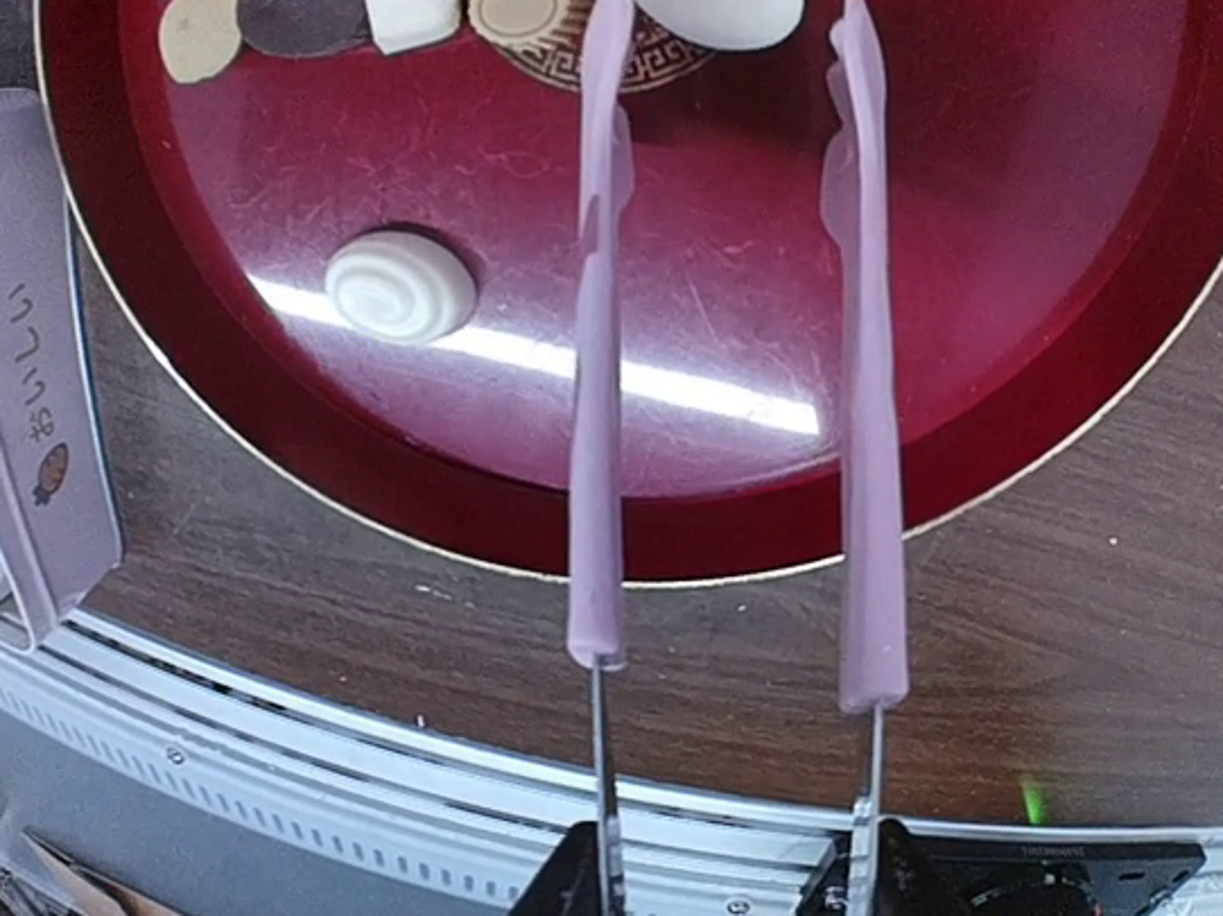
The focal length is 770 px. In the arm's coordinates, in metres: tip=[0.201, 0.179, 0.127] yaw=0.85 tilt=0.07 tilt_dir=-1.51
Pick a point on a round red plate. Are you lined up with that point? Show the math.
Round red plate: pixel (1088, 59)
Spot straight below the gripper: (756, 449)
Error right in the picture ≈ 0.077 m
Error up in the picture ≈ 0.101 m
Picture right, in the arm's axes = (cos(yaw), sin(yaw)) = (cos(0.85), sin(0.85)) = (0.660, 0.751)
Picture up, in the arm's axes = (-sin(yaw), cos(yaw)) = (-0.751, 0.660)
Move = error right × picture right + error up × picture up = 0.077 × (0.660, 0.751) + 0.101 × (-0.751, 0.660) = (-0.025, 0.124) m
Goal = tip + move = (0.201, 0.179) + (-0.025, 0.124) = (0.176, 0.303) m
Length of the move = √((-0.025)² + 0.124²) = 0.126 m
Lined up (within 0.02 m)? 0.126 ≥ 0.02, so no
